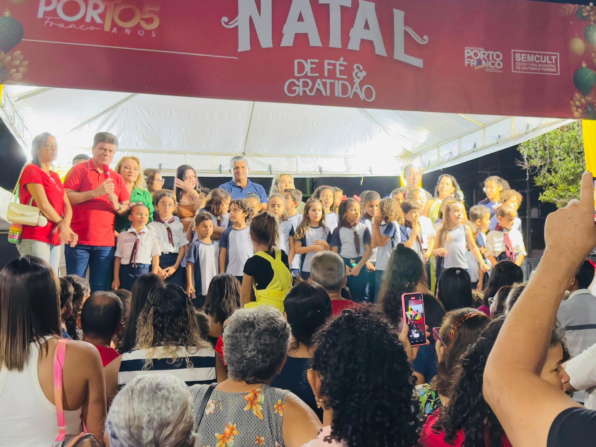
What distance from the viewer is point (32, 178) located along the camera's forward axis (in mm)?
6952

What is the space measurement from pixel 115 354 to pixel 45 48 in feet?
14.3

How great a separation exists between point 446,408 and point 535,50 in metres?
6.47

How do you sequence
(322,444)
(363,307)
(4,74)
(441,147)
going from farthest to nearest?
1. (441,147)
2. (4,74)
3. (363,307)
4. (322,444)

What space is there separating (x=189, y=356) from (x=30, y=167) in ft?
13.5

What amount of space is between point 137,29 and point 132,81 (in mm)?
521

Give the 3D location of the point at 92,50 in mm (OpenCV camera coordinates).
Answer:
(-1907, -1637, 6879)

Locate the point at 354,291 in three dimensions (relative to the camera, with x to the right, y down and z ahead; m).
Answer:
(0.70, 0.82, 8.49)

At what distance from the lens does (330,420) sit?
2021mm

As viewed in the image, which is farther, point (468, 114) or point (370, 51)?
point (468, 114)

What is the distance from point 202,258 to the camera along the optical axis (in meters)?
8.44

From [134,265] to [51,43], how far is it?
2490mm

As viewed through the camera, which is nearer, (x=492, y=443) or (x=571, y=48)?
(x=492, y=443)

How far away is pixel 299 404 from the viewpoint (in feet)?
8.03

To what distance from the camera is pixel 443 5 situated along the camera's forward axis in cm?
754

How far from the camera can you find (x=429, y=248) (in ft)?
29.7

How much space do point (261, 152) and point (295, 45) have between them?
566cm

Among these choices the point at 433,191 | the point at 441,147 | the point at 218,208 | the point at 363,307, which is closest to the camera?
the point at 363,307

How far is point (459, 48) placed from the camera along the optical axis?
24.9ft

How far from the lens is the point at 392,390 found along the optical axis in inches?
73.0

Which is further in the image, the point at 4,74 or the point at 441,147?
the point at 441,147

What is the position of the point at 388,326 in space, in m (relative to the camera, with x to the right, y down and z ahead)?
(0.26, 0.30, 2.01)

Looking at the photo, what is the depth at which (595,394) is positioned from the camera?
267 cm
